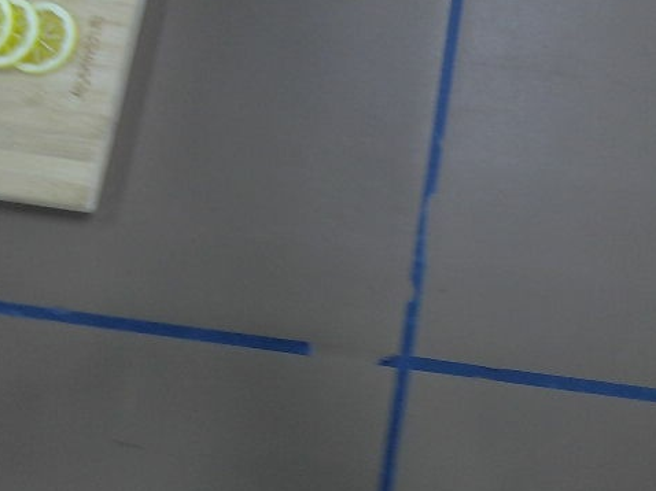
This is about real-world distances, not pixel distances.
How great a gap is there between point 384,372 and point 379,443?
5.2cm

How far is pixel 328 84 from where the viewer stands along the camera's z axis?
514 mm

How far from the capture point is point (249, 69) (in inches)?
20.47

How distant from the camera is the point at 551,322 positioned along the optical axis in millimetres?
471

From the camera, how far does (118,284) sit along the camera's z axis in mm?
494

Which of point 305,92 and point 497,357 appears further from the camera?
point 305,92

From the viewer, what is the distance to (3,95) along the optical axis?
508mm

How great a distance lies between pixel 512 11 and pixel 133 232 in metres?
0.353

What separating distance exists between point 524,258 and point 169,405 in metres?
0.290

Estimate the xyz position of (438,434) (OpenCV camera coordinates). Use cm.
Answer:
(8.1, 13.9, 46.1)

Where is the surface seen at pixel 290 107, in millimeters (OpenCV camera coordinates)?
(-30, -110, 512)

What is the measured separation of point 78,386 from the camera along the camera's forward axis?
18.97 inches

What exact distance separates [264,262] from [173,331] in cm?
8.5

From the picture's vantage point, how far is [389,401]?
0.467 metres

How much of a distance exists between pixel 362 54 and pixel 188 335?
0.262 m

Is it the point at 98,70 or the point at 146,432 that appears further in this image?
the point at 98,70

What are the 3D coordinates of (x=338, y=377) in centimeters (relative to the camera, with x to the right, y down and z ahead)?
(0.8, 9.9, 47.2)

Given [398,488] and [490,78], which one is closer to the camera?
[398,488]

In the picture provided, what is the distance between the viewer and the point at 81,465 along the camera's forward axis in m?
0.471

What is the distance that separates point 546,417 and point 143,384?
0.300m

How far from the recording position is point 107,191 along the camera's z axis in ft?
1.666
